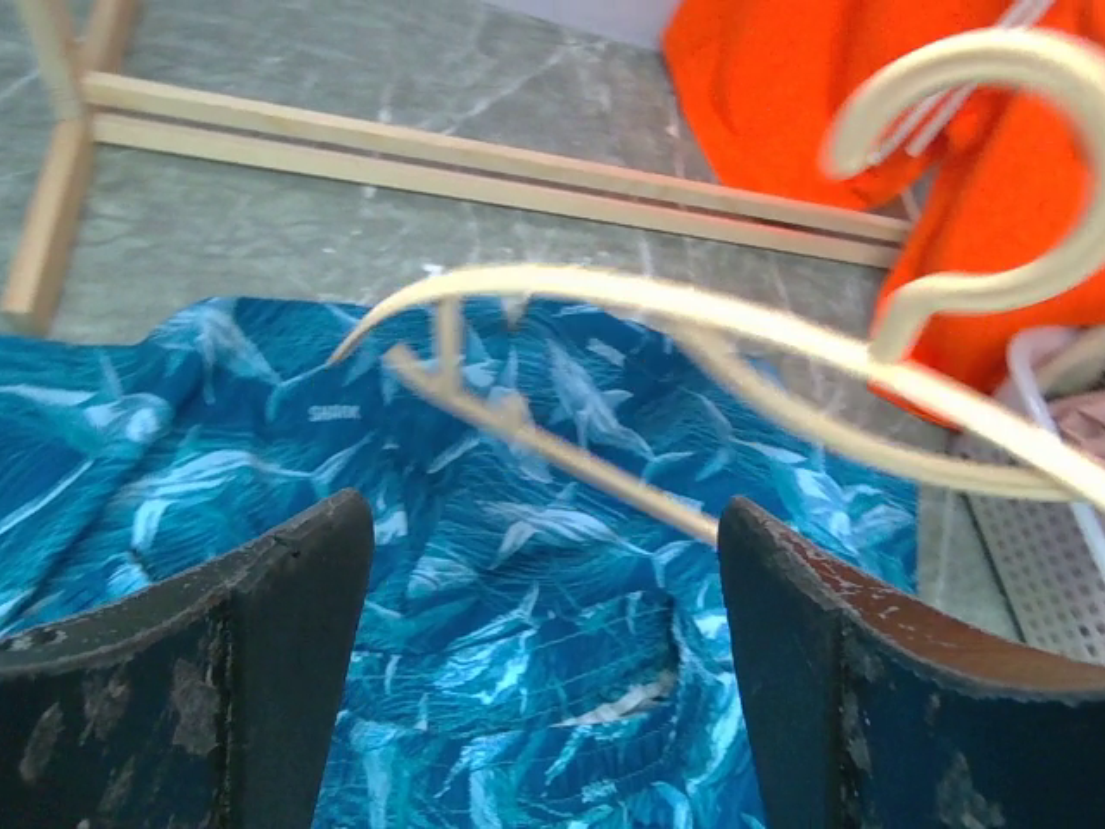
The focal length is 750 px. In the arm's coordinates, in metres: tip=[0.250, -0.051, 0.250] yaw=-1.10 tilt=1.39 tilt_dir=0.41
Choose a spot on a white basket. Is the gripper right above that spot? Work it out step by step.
White basket: at (1073, 600)
Going straight down, the gripper lands at: (400, 679)
Offset right in the picture: about 0.370 m
Offset up in the picture: about 0.056 m
Picture right, in the arm's axes = (cos(yaw), sin(yaw)) = (cos(-1.10), sin(-1.10)) = (0.454, -0.891)
Picture up, in the arm's axes = (-sin(yaw), cos(yaw)) = (0.891, 0.454)
Move = offset right * picture right + offset up * picture up = 0.370 * (0.454, -0.891) + 0.056 * (0.891, 0.454) = (0.218, -0.304) m
Target = tip + move = (0.250, -0.051) + (0.218, -0.304) = (0.468, -0.355) m
Distance to move = sqrt(0.218^2 + (-0.304)^2) = 0.374 m
Lined up (within 0.02 m)? 0.374 >= 0.02, so no
